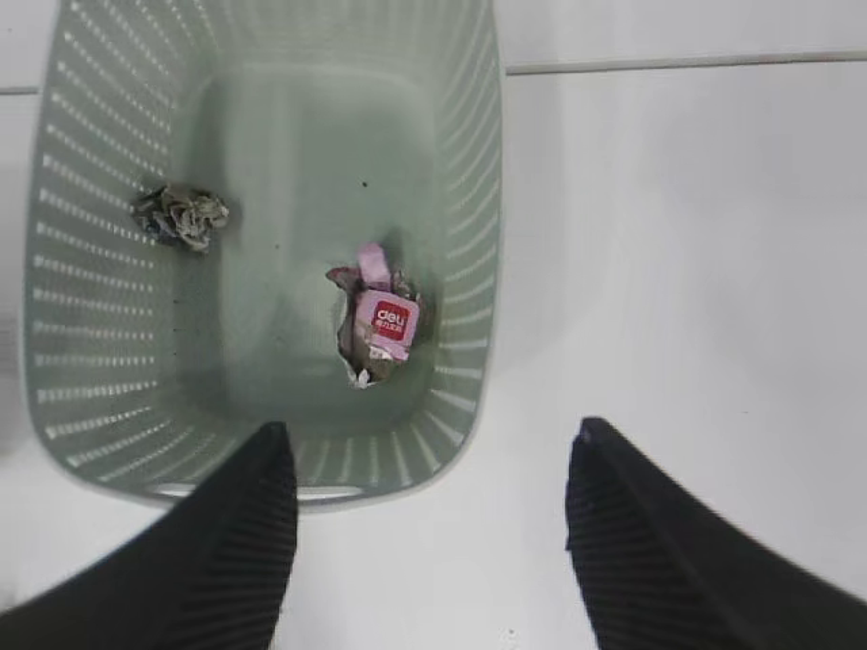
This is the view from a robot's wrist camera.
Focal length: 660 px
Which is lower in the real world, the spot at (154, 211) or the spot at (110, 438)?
spot at (154, 211)

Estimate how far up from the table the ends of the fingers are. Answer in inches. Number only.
7.3

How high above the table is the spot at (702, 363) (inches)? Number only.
0.0

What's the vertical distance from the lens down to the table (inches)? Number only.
12.1

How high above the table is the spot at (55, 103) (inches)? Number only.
3.4

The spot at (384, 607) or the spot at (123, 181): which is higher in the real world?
spot at (123, 181)

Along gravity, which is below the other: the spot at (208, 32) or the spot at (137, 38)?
spot at (208, 32)

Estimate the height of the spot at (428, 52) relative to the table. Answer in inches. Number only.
0.9

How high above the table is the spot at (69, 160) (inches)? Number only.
2.9

